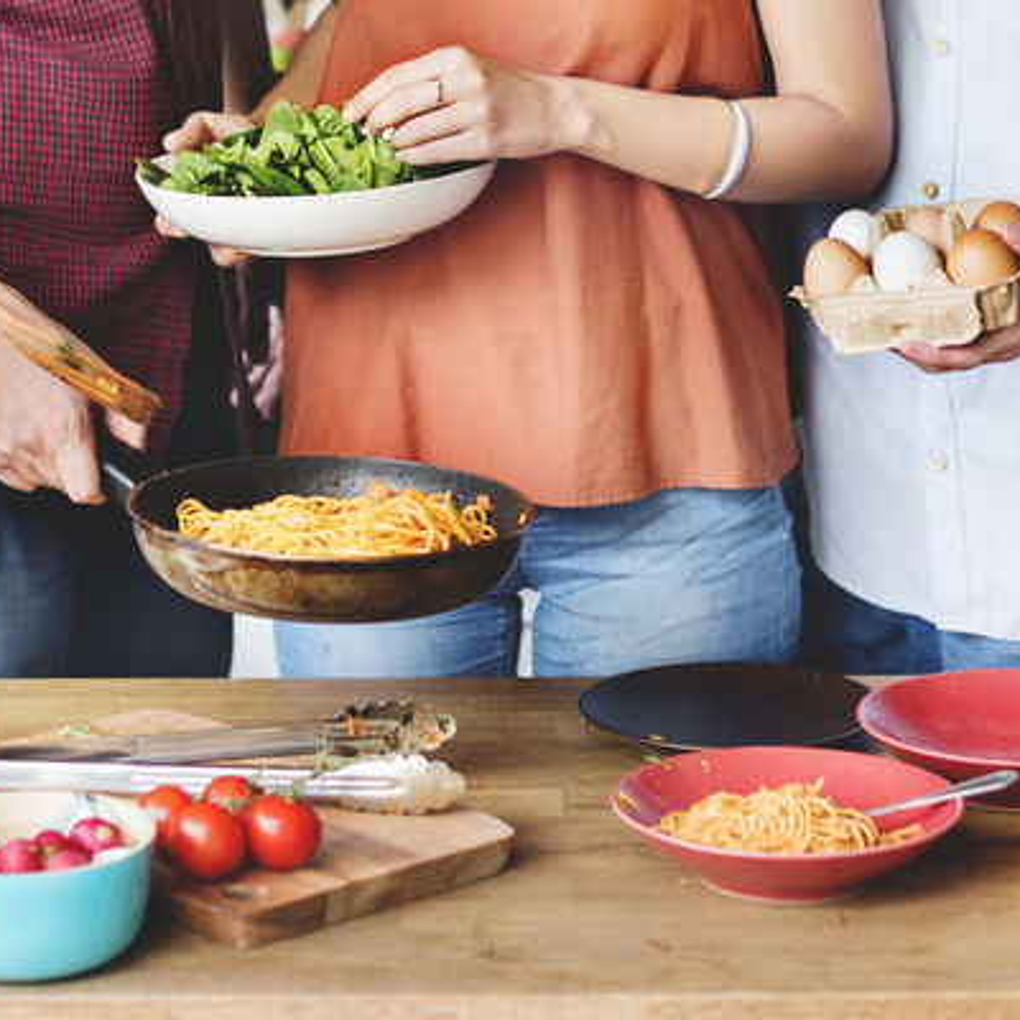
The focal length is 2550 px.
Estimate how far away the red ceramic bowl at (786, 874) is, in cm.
173.7
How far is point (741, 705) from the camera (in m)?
2.029
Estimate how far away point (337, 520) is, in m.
1.904
